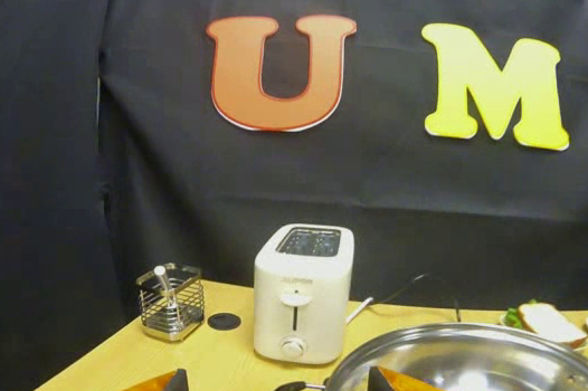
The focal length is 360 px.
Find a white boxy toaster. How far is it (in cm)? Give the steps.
Location: (306, 255)
Endpoints: (254, 288), (348, 298)
Apparent size = √((348 − 254)² + (298 − 288)²) = 95 px
Real size ≈ 11.0 cm
Depth = focal length × real size / apparent size = 360 × 11.0 / 95 = 41.7 cm
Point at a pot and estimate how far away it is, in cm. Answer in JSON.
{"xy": [485, 361], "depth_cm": 28.9}
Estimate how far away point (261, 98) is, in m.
0.692
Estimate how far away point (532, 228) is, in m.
0.628
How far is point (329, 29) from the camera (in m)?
0.641
